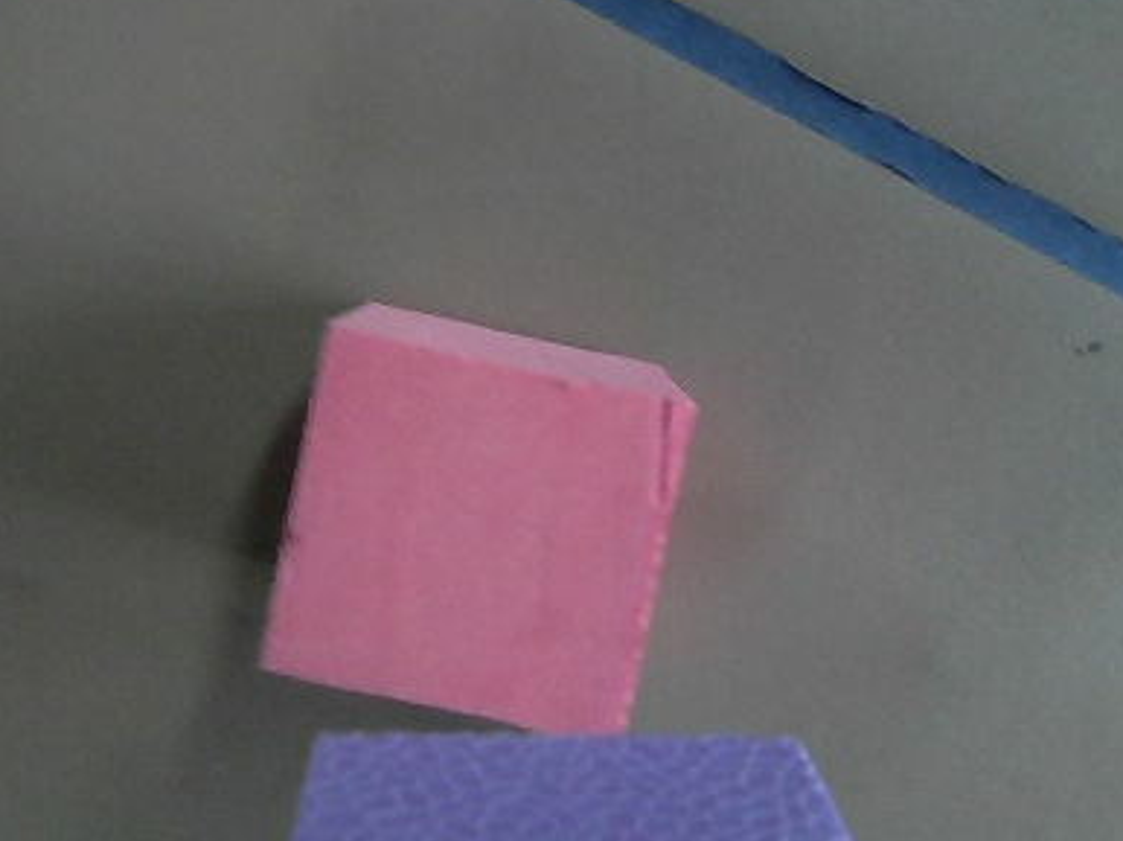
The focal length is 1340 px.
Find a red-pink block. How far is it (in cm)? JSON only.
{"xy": [487, 472], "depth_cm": 22.1}
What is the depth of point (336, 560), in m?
0.223
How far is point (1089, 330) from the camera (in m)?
0.275
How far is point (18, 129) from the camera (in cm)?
28.7
